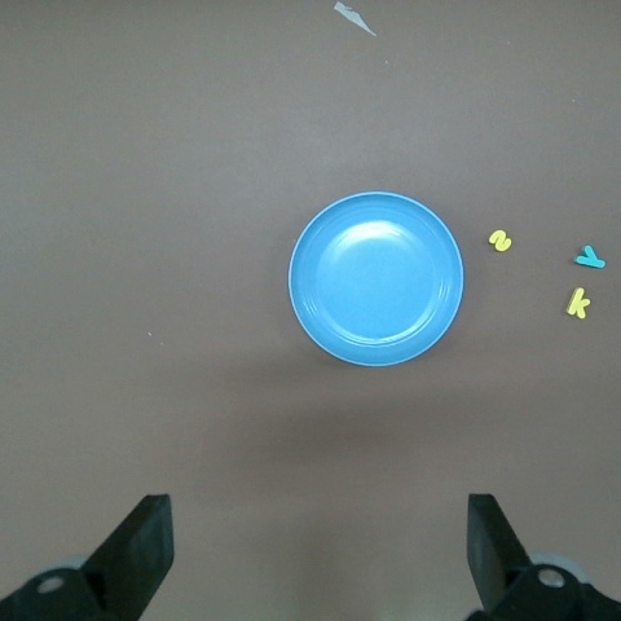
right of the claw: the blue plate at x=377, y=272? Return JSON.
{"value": true}

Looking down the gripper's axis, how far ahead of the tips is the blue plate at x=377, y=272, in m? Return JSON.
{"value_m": 0.423}

